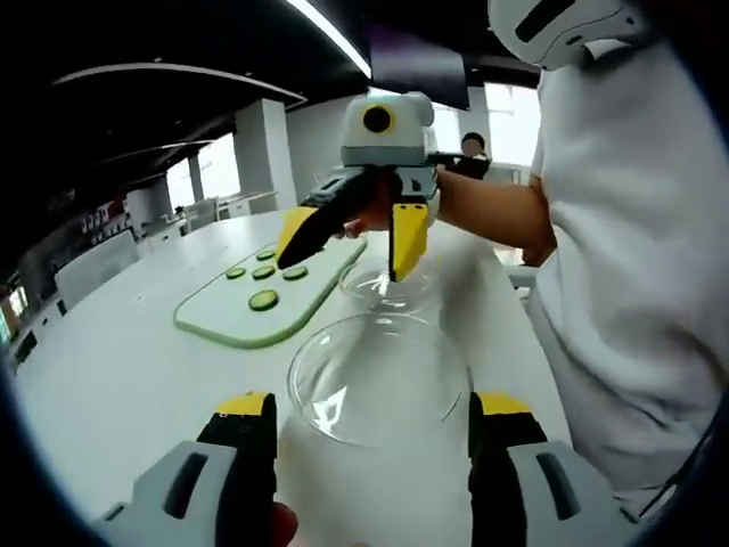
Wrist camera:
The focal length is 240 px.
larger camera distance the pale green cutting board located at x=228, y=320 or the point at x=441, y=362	The pale green cutting board located at x=228, y=320
